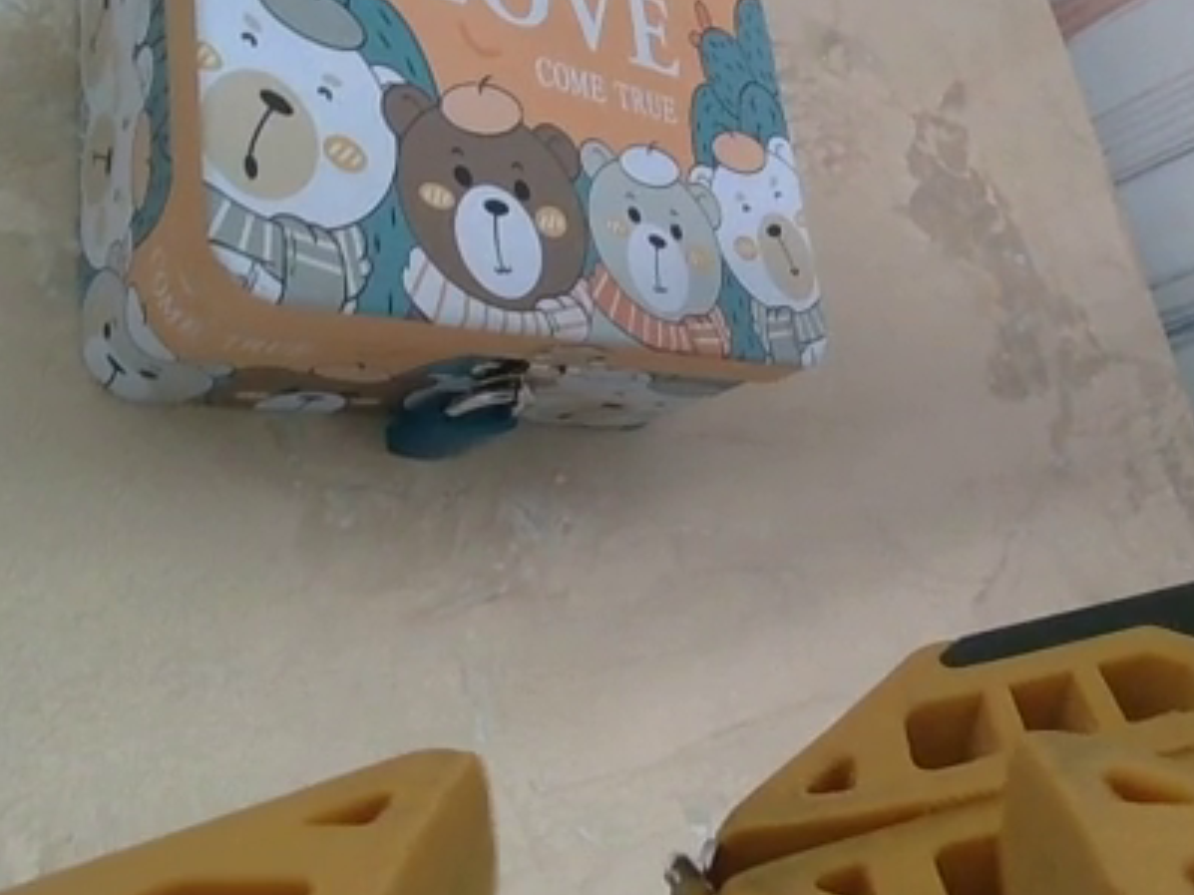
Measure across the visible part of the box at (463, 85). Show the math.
Real size ≈ 18.1 cm
Edge pixels: (83, 67), (779, 100)
Size in pixels = √((779 − 83)² + (100 − 67)²) = 697 px
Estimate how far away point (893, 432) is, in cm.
46.9
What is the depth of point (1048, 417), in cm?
56.6
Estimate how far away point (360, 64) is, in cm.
24.3
